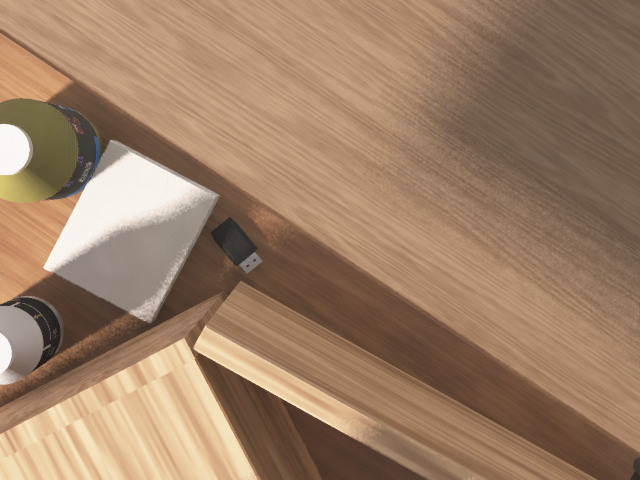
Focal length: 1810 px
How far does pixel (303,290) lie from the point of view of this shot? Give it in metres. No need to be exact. 1.3
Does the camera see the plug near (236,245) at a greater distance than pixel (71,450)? yes
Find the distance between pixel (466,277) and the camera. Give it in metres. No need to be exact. 2.1
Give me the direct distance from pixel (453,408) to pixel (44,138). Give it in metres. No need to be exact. 0.3
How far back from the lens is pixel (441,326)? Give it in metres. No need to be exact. 1.3
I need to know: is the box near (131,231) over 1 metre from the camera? yes
